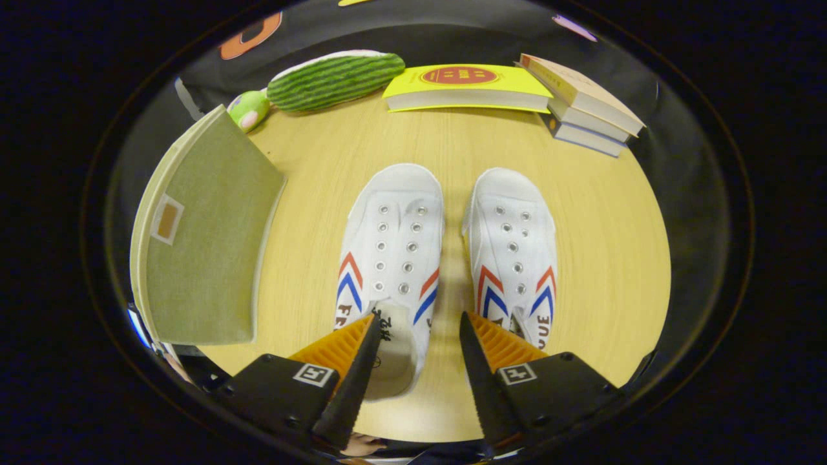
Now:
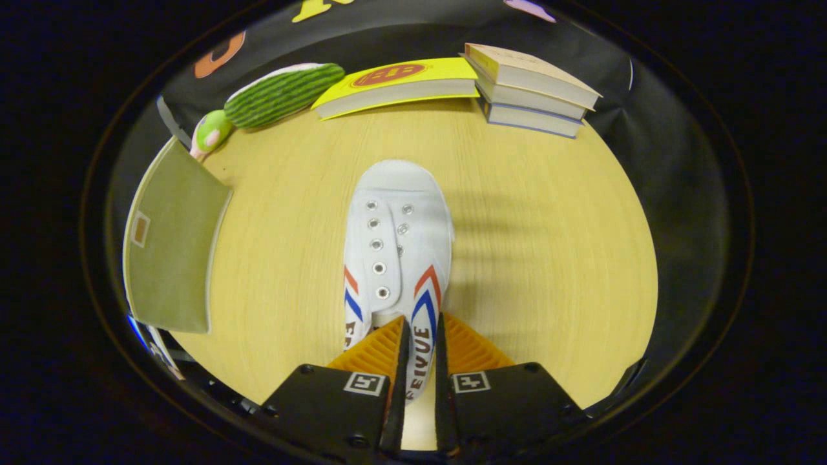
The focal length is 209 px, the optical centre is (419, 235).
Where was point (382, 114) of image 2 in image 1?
[457, 115]
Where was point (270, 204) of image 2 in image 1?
[354, 195]
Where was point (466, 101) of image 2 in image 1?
[532, 113]
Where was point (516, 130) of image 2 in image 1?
[572, 147]
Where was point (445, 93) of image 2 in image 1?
[519, 105]
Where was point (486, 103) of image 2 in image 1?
[553, 120]
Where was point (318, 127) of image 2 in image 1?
[386, 118]
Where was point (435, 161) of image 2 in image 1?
[522, 169]
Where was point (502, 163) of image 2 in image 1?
[570, 177]
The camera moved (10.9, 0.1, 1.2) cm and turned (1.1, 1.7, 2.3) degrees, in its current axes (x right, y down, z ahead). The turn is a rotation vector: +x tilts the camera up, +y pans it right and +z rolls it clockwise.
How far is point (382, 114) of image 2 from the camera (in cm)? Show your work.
In image 1: (457, 115)
Lens distortion: too large to triangulate
Depth ≈ 29.0 cm
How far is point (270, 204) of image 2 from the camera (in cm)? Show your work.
In image 1: (354, 195)
Lens distortion: too large to triangulate
Depth ≈ 21.5 cm
